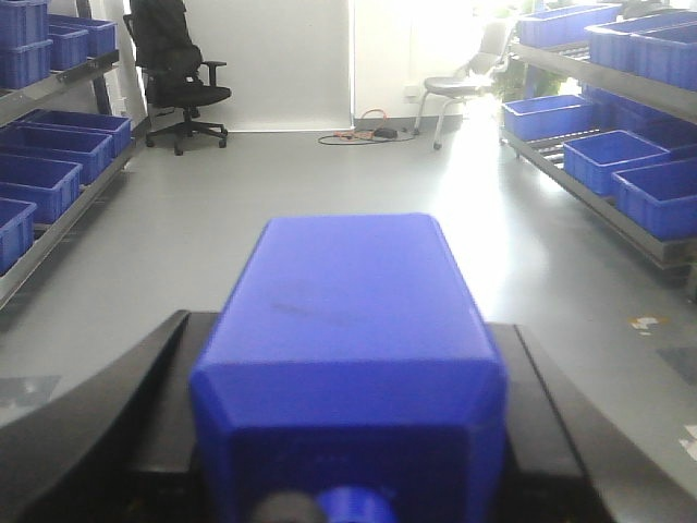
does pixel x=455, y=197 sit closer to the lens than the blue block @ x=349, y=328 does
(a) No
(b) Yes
a
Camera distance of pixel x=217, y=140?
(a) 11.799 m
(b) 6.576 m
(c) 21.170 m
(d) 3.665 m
d
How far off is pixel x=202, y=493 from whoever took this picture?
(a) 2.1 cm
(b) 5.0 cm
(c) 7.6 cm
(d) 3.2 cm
c
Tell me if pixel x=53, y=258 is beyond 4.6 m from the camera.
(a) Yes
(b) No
b
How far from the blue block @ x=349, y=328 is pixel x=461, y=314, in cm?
1.7 cm
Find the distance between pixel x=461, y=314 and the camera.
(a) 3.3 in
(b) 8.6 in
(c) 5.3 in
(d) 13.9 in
a
